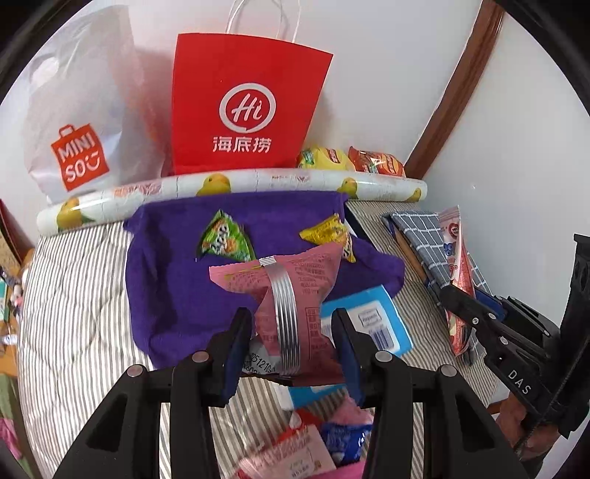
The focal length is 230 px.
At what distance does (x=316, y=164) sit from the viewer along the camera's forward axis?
0.446 m

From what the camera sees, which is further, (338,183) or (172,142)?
(338,183)

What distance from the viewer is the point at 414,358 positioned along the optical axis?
273 millimetres

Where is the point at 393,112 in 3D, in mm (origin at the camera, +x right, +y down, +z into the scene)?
(278, -389, 477)

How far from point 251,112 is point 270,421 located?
1.317 ft

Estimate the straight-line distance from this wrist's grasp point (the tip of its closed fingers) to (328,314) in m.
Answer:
0.100

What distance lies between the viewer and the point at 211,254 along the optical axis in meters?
0.290

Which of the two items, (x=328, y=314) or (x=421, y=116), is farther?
(x=421, y=116)

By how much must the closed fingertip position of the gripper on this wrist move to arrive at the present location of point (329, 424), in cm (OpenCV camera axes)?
(3.7, 12.7, 4.1)

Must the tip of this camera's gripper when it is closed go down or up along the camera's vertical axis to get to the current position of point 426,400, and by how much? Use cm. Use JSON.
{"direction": "down", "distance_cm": 1.7}

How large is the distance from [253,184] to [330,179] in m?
0.145

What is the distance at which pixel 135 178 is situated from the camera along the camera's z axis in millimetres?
278

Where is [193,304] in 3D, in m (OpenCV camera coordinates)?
(-0.114, 0.056, 0.244)

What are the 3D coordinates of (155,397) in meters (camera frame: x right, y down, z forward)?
(-0.048, 0.051, 0.058)

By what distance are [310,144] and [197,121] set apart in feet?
1.001

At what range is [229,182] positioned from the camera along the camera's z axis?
0.319 metres

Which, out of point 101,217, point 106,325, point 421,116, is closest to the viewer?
point 106,325

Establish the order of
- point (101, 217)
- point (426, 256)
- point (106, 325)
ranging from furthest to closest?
point (426, 256), point (101, 217), point (106, 325)

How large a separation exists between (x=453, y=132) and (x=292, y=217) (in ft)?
1.981

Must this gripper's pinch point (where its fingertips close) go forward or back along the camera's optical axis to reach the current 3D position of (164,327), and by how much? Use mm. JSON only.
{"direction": "forward", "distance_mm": 65}

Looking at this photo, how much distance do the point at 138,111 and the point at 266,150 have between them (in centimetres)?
22.5

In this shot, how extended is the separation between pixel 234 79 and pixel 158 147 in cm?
16.6

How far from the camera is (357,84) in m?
0.392

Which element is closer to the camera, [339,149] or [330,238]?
[330,238]

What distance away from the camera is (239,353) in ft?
0.275

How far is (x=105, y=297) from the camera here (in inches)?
8.46

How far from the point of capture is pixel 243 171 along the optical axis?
1.081ft
